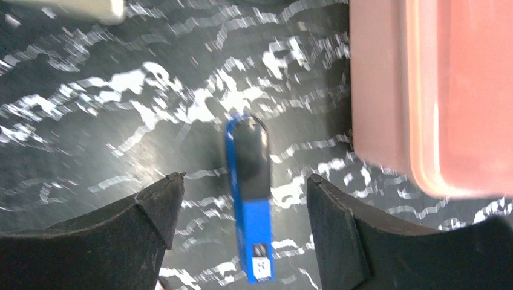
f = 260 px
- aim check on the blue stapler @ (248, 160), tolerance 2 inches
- yes
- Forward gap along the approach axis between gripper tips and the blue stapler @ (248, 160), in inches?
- 1.5 inches
